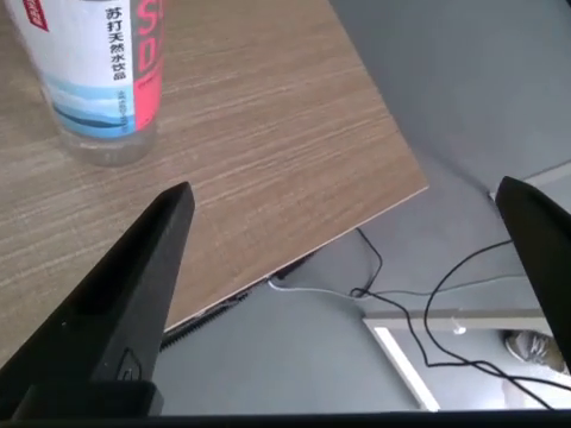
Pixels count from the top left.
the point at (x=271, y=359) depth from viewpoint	0.977 m
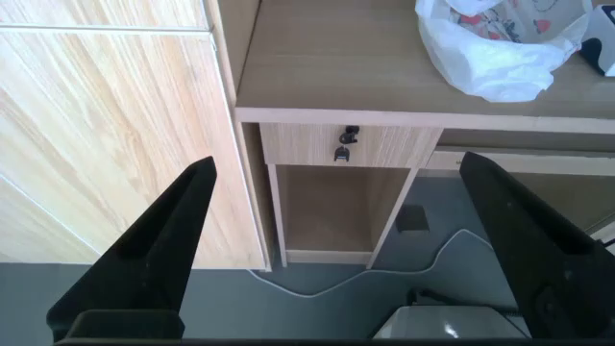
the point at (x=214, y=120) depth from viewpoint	0.454 m
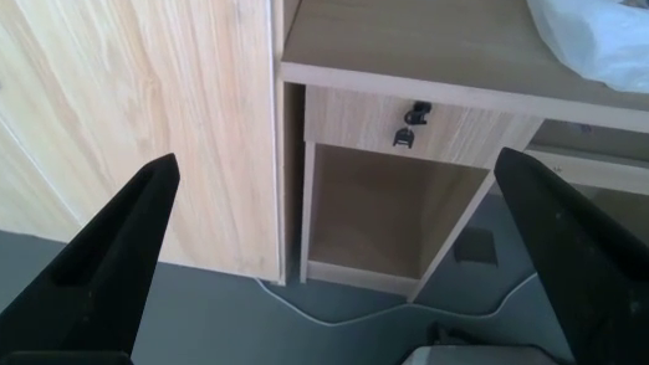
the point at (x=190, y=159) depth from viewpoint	0.599 m
